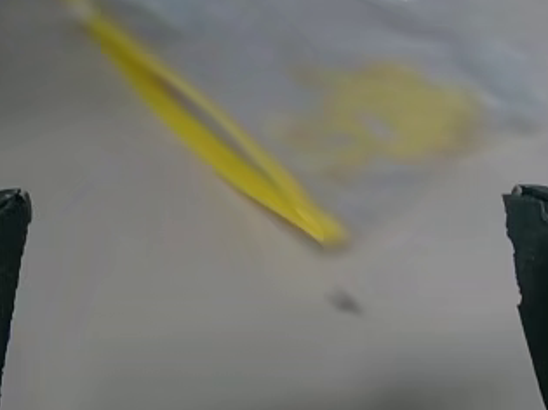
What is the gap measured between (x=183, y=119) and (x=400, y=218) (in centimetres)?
9.3

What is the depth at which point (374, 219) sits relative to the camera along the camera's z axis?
0.257 meters

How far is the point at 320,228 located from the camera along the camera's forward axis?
0.250 m

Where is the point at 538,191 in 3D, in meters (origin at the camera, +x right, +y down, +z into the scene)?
(0.036, -0.002, 0.099)

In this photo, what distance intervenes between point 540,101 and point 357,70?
0.275 feet

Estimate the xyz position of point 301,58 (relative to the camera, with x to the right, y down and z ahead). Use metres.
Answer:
(0.012, -0.067, 0.308)

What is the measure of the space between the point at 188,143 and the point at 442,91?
0.120 meters

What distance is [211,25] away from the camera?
12.29 inches

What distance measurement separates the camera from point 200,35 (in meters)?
0.307

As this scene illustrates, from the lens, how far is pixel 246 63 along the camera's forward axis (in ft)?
0.983

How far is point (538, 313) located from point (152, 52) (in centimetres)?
23.3

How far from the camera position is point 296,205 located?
10.03 inches

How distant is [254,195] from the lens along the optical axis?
0.837ft

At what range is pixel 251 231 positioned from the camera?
245 mm

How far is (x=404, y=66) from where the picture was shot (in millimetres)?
316

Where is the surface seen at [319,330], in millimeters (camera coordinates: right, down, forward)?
(13, 38, 216)

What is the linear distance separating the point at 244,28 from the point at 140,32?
4.9 centimetres

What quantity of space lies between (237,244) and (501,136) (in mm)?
130
